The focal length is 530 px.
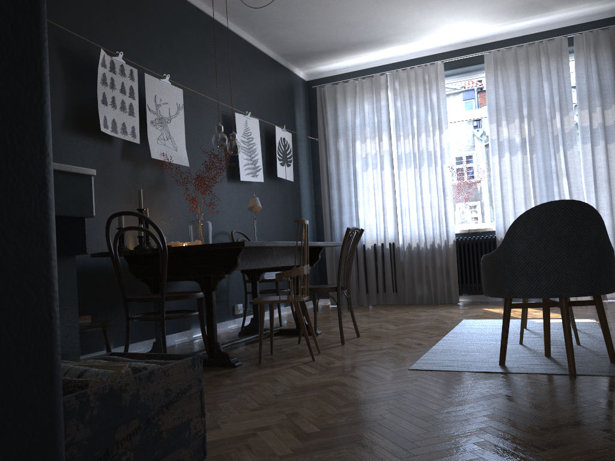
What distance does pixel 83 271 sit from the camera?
136 inches

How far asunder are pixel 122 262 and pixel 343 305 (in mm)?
3405

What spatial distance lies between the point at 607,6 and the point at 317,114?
338 centimetres

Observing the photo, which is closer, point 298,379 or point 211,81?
point 298,379

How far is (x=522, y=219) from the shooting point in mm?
2533

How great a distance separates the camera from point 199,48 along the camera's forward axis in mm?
4816

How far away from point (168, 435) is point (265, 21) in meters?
4.69

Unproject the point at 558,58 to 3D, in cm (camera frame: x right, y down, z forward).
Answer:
(263, -189, 558)

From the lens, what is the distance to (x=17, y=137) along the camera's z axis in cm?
106

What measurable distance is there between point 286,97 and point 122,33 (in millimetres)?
2747

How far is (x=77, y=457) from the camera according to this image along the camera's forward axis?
1226 mm

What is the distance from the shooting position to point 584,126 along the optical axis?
18.1ft

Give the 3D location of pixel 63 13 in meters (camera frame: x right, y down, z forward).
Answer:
(-1.58, -1.46, 3.44)

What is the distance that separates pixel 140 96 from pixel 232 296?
6.51ft

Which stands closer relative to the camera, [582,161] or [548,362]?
[548,362]

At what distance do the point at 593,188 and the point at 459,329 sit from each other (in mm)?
2574

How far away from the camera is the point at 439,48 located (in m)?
6.28

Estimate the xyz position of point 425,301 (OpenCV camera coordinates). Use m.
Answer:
(1.36, 0.72, 6.13)

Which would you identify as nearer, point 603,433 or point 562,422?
point 603,433

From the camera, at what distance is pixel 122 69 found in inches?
148

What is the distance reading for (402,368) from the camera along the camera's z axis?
9.20 ft

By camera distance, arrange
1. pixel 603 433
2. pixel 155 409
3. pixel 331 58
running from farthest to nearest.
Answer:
1. pixel 331 58
2. pixel 603 433
3. pixel 155 409

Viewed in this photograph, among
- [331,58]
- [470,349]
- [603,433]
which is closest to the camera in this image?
[603,433]
